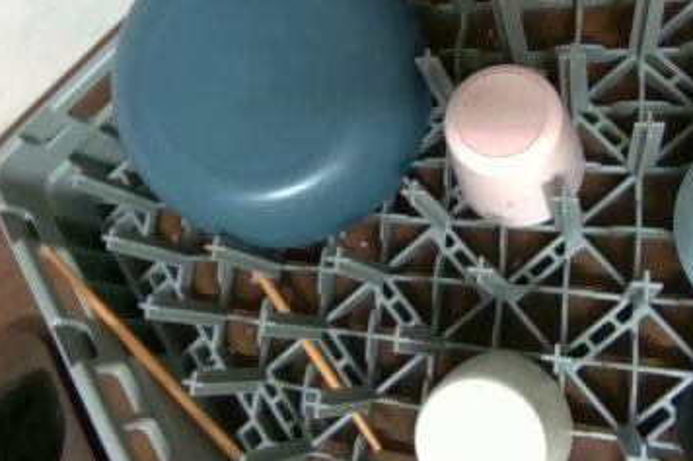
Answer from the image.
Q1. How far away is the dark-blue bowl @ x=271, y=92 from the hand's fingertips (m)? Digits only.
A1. 0.28

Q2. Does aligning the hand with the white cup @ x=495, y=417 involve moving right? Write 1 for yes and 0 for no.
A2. 1

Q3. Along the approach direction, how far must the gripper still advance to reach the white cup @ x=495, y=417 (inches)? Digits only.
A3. 5

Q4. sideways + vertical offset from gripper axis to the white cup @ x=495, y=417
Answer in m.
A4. 0.06 to the right, 0.13 down

